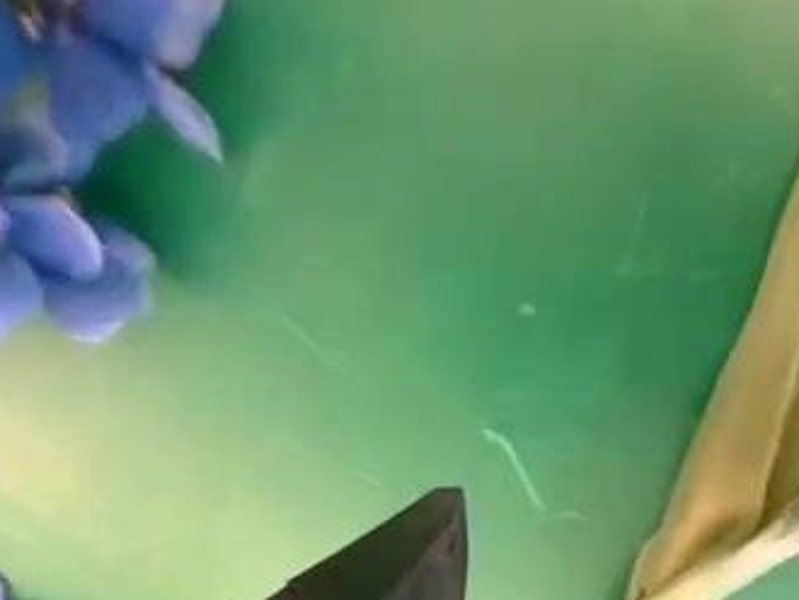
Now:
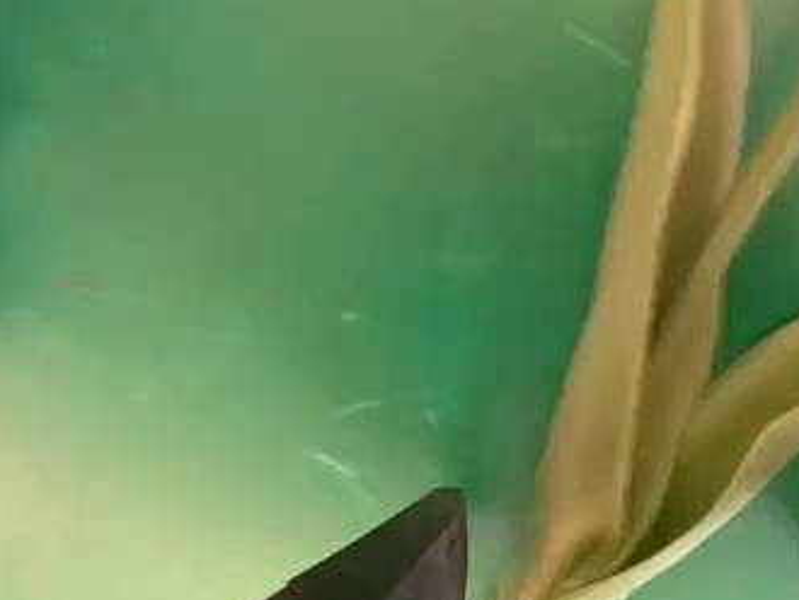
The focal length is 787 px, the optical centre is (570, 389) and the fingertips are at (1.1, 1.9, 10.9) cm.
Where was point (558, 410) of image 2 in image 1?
[708, 405]
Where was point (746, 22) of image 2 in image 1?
out of view
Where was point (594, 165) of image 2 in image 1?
[762, 197]
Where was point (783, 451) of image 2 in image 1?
out of view
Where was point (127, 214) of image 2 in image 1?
[353, 211]
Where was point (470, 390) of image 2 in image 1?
[628, 384]
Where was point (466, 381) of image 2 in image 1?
[624, 376]
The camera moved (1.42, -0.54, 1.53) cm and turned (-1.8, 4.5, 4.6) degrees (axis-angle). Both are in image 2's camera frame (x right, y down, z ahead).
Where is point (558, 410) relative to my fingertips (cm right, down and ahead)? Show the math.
In image 1: (708, 405)
Lens distortion: small
Corrected for the turn = (708, 405) rotated by (1.8, -4.5, -4.6) degrees = (645, 372)
Parallax in x = 645 − 558 = 87 px
Pixels from centre = 645 − 570 = 75 px
Depth = (focal length × move right − pixels from centre × move ahead) / parallax = (787 × 1.42 − 75 × 1.53) / 87 = (1117.54 − 114.75) / 87 = 1002.79 / 87 = 11.5 cm
Right of the camera = (x − centre x) × depth / focal length = (558 − 570) × 11.5 / 787 = -0.2 cm
Down from the camera = (y − centre y) × depth / focal length = (410 − 389) × 11.5 / 787 = 0.3 cm
Offset = (right, down, depth) − fingertips = (-0.2, 0.3, 11.5) − (1.1, 1.9, 10.9) = (-1.3, -1.6, 0.6) cm
Would the fingertips close on that exact spot? maybe
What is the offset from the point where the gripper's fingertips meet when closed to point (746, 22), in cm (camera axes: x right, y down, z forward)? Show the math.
In image 1: out of view, so can't triangulate
Depth ≈ 9.2 cm
Right of the camera = (x − centre x) × depth / focal length = (746 − 570) × 9.2 / 787 = 2.1 cm
Down from the camera = (y − centre y) × depth / focal length = (22 − 389) × 9.2 / 787 = -4.3 cm
Offset = (right, down, depth) − fingertips = (2.1, -4.3, 9.2) − (1.1, 1.9, 10.9) = (1.0, -6.2, -1.7) cm
Would the fingertips close on that exact spot? no
